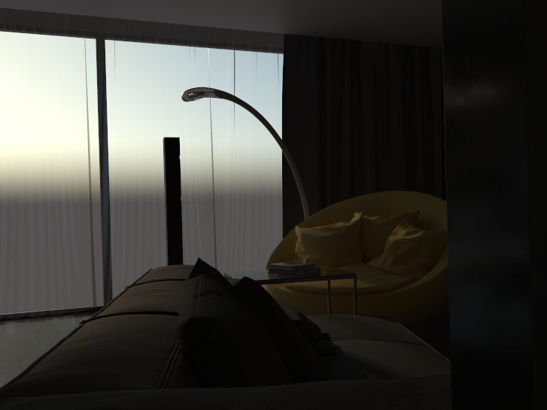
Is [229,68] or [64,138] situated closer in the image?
[64,138]

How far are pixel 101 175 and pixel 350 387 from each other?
221 inches

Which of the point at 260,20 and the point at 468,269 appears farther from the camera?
the point at 260,20

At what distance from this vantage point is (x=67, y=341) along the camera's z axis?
1439 millimetres

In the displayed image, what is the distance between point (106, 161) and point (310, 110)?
1.92 metres

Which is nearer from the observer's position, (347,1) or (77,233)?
(347,1)

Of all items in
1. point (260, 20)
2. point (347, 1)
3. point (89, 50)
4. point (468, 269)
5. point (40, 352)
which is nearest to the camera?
point (468, 269)

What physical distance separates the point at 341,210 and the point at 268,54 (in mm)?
2153

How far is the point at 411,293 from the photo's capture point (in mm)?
4137

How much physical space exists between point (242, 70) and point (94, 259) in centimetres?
227

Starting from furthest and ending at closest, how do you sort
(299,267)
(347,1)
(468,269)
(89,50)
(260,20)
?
1. (89,50)
2. (260,20)
3. (347,1)
4. (299,267)
5. (468,269)

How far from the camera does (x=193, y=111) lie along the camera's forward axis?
6.46 m

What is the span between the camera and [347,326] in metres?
2.61

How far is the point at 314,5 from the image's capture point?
5302 mm

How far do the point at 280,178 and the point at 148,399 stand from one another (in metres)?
5.87

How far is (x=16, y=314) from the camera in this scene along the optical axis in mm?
5930

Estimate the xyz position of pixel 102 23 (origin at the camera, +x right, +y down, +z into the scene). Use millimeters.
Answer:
(-1506, -1623, 6190)

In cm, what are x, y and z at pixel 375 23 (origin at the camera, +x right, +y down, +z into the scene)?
(91, -161, 582)

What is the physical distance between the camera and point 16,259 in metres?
5.94

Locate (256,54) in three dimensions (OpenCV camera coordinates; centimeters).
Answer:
(-15, -150, 668)

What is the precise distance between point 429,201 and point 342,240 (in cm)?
75

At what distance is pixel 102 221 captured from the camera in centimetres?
619

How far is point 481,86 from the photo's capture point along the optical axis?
15.2 inches
